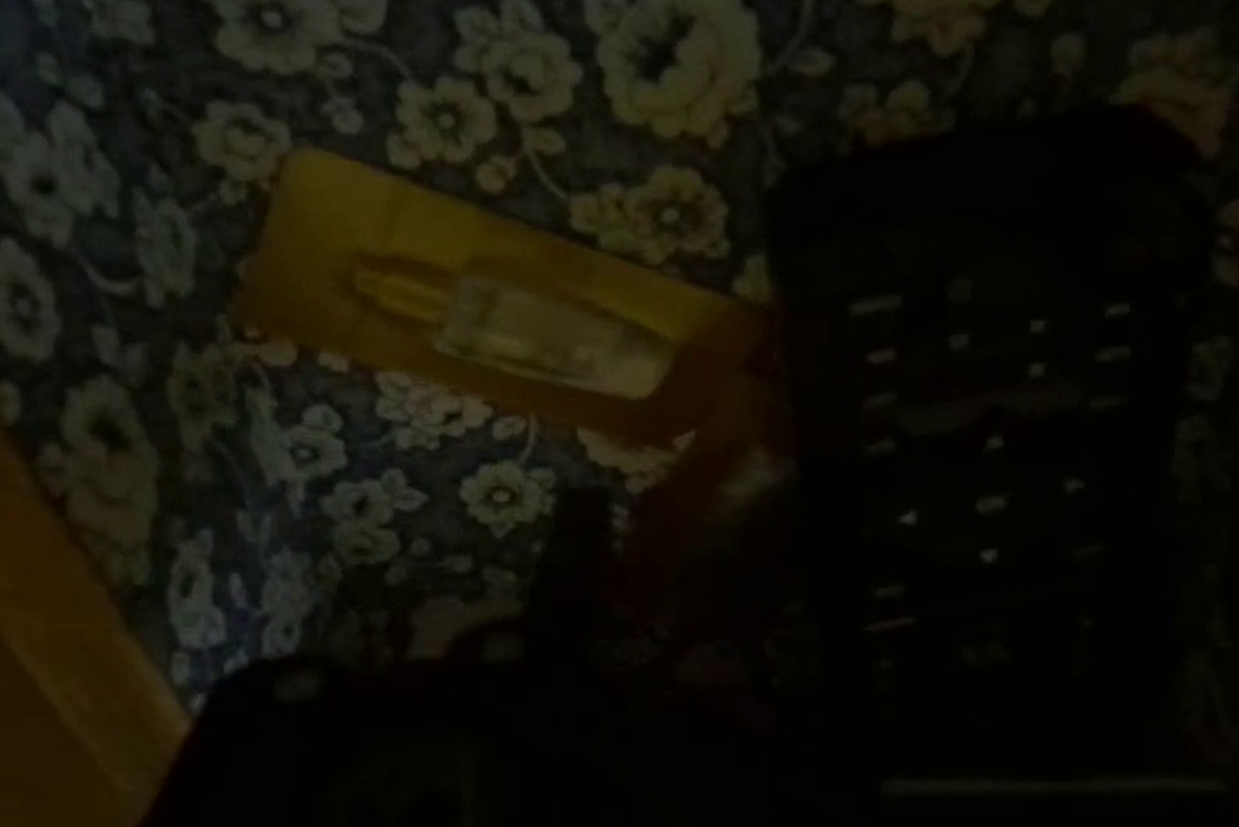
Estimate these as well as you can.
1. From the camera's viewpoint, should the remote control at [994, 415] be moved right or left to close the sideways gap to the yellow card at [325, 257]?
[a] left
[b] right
[a] left
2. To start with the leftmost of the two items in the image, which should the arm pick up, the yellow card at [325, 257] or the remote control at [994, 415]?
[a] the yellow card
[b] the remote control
[a] the yellow card
